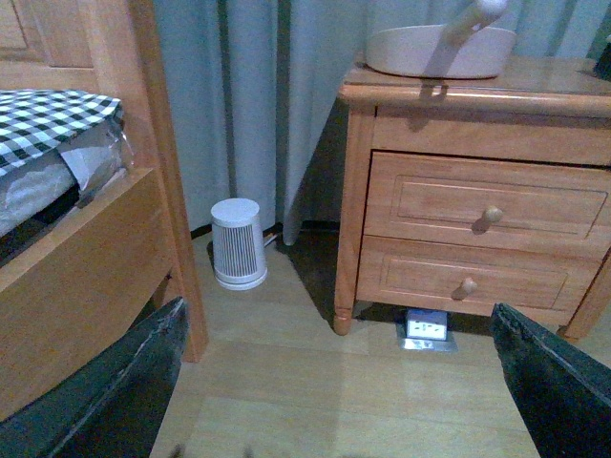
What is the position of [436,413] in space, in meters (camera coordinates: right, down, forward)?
(0.228, 0.310, 0.654)

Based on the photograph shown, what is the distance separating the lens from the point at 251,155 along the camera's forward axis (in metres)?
0.897

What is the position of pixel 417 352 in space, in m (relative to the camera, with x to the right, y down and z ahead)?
(0.224, 0.235, 0.757)

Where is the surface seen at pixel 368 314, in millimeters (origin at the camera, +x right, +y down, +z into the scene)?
(142, 179, 851)

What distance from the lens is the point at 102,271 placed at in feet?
1.312

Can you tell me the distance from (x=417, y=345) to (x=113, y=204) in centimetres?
62.3

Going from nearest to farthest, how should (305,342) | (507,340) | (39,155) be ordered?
(507,340) → (39,155) → (305,342)

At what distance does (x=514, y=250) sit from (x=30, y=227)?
64.9 cm

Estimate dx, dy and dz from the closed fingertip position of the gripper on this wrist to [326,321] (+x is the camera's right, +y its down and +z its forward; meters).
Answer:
(0.039, 0.169, 0.736)

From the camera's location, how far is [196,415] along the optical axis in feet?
2.145

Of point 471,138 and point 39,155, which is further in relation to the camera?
point 471,138

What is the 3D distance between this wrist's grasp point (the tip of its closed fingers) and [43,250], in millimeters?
328

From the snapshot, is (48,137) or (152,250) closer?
(48,137)

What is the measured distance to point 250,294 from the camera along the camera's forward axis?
91.0cm

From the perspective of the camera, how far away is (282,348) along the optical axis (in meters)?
0.775

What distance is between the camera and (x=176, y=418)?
64.6 centimetres

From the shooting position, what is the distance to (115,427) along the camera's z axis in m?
0.070

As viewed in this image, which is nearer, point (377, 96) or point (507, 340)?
point (507, 340)

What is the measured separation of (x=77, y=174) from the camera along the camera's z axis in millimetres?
400

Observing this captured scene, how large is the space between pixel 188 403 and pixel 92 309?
364mm

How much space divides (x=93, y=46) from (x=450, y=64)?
460 millimetres

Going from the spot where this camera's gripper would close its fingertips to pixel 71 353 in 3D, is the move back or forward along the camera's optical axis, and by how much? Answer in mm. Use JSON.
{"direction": "forward", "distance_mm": 251}

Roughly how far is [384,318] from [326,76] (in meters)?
0.555

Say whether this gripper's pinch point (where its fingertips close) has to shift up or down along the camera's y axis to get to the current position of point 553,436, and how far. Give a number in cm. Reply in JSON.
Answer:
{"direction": "down", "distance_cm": 2.1}

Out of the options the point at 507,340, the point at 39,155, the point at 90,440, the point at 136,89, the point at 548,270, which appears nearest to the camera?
the point at 90,440

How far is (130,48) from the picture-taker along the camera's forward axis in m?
0.429

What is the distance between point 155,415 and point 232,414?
0.640 metres
